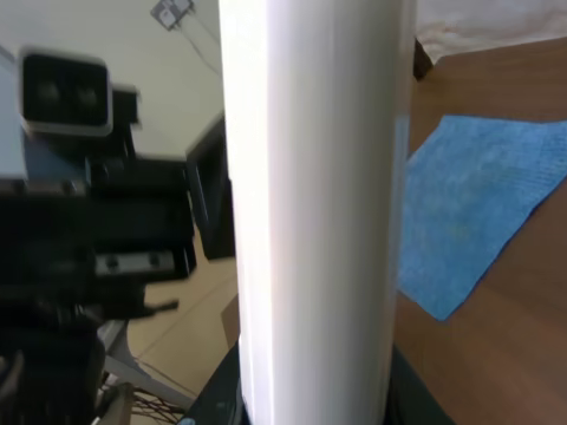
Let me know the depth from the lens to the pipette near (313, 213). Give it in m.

Close to 0.044 m.

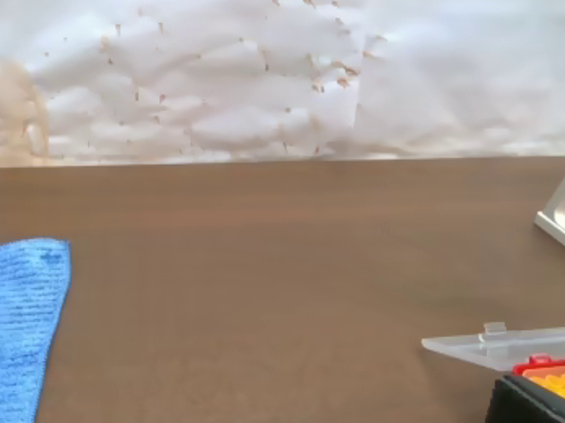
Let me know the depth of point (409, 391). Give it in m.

Close to 0.339 m.

